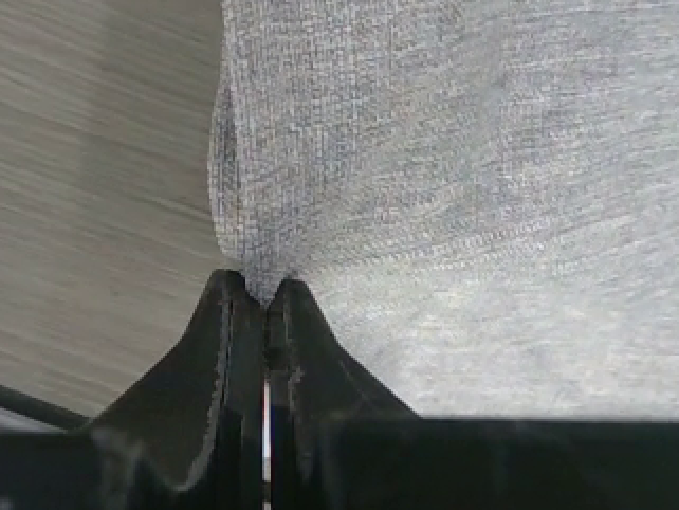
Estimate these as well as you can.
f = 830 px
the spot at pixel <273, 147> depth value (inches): 7
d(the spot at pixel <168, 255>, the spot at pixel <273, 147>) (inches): 5
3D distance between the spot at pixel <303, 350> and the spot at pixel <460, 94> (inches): 4
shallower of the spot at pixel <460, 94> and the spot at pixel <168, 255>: spot at pixel <460, 94>
